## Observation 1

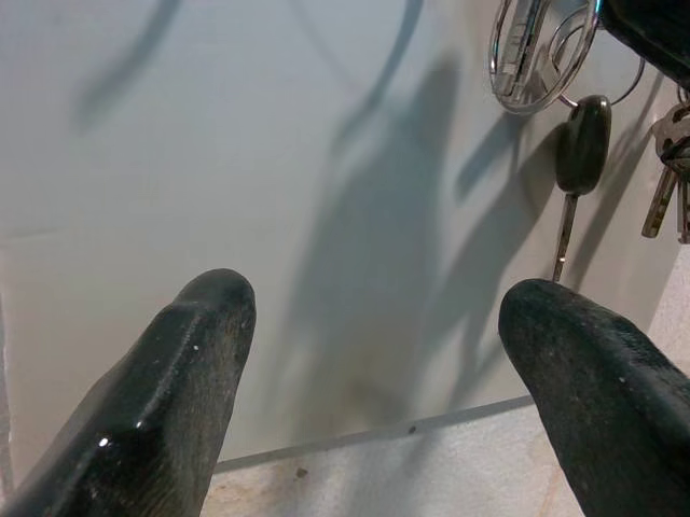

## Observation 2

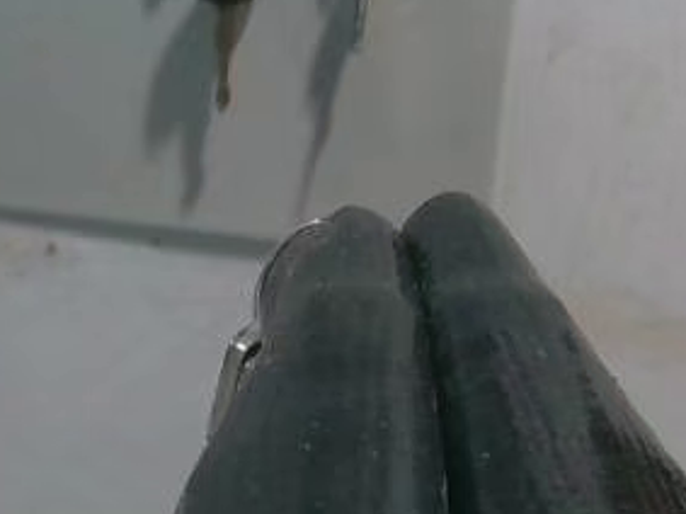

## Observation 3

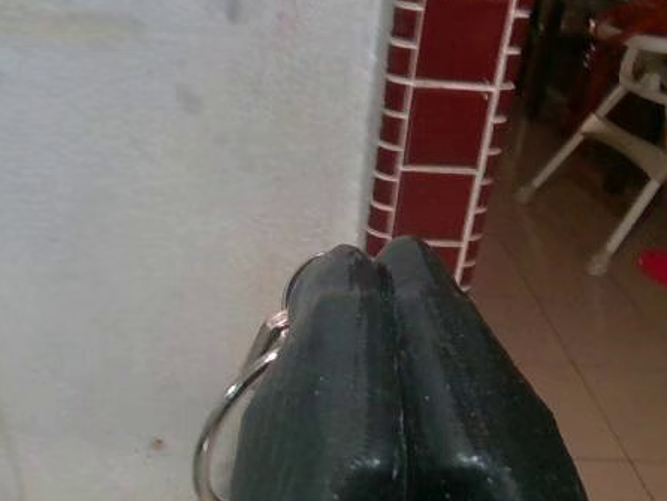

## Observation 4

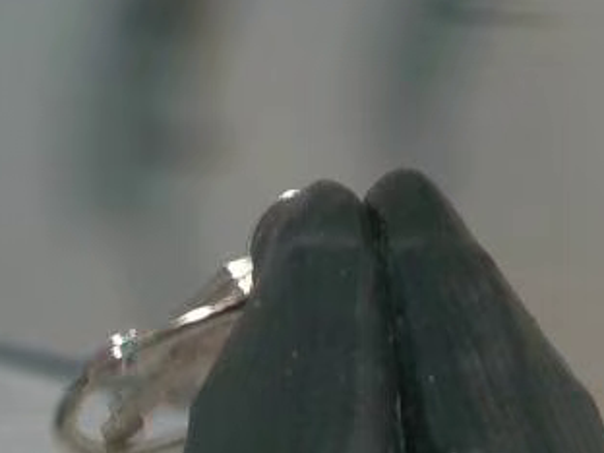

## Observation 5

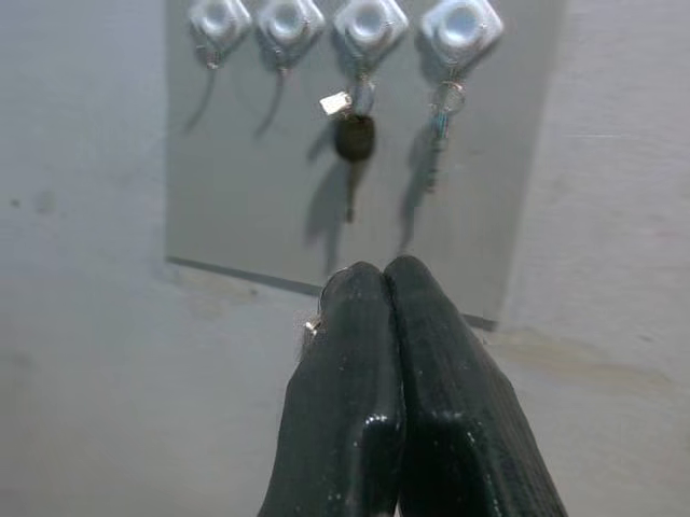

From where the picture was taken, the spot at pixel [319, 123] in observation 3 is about 40.3 cm away.
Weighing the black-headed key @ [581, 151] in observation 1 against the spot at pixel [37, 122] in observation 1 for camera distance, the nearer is the spot at pixel [37, 122] in observation 1.
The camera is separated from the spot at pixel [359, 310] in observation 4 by 6.9 cm.
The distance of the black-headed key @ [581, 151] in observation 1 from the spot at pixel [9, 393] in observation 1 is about 18.7 cm.
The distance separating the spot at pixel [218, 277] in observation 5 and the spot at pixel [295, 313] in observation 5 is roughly 8.3 cm.
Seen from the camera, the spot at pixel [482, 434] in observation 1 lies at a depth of 21.2 cm.
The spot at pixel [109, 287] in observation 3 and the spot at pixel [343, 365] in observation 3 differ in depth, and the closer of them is the spot at pixel [343, 365] in observation 3.
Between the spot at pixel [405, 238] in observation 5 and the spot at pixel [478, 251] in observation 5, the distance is 5.6 cm.
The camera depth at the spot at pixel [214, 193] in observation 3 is 42.6 cm.
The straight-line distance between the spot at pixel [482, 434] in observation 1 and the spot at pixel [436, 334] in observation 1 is 7.6 cm.
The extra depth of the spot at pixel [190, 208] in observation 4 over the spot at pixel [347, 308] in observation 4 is 13.0 cm.
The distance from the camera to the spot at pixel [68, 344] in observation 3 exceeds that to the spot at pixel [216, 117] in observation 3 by 9.1 cm.
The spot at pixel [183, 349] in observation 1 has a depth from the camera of 6.6 cm.
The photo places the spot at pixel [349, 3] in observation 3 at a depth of 36.7 cm.
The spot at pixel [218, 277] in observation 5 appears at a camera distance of 40.4 cm.
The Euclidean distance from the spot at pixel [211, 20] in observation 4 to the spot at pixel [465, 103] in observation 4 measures 6.2 cm.
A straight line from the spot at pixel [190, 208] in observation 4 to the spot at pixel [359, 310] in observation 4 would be 13.5 cm long.
